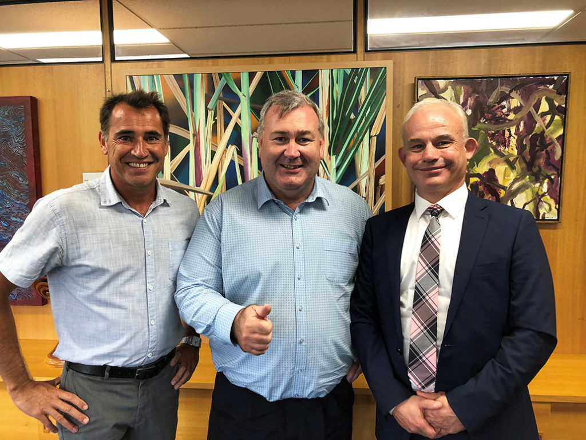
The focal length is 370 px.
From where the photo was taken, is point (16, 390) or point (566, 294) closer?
point (16, 390)

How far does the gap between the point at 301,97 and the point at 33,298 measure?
2.40 m

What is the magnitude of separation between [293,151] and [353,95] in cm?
102

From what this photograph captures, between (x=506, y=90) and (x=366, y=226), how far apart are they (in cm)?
138

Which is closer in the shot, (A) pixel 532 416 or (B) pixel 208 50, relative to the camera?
(A) pixel 532 416

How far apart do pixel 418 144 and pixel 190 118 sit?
1510 millimetres

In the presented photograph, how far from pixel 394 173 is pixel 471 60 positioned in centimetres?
81

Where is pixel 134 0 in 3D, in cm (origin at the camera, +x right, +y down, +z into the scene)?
(-102, -141, 235)

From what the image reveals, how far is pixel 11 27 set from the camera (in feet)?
8.12

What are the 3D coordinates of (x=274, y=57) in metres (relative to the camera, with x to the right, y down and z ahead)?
(-0.12, -1.04, 2.33)

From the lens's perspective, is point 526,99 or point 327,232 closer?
point 327,232

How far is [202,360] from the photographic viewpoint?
2.40 m

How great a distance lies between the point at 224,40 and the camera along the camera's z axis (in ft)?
7.72

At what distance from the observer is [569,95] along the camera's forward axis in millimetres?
2193

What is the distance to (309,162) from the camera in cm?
145

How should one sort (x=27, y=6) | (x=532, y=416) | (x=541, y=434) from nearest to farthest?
(x=532, y=416), (x=541, y=434), (x=27, y=6)

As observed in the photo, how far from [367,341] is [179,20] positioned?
223 centimetres

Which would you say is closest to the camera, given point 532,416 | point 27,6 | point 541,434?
point 532,416

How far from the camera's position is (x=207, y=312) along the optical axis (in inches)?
54.0

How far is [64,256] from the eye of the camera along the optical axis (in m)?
1.45

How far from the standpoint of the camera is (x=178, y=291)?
149cm

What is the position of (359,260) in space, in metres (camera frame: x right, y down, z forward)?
(0.29, 0.18, 1.63)

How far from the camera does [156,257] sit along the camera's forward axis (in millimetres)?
1541
